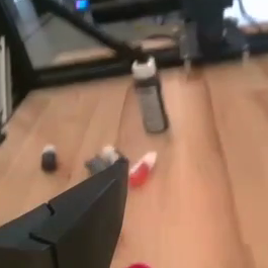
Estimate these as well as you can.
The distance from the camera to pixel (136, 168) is 369 mm.
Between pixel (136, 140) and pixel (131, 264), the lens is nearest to pixel (131, 264).
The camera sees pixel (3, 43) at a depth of 607 mm.
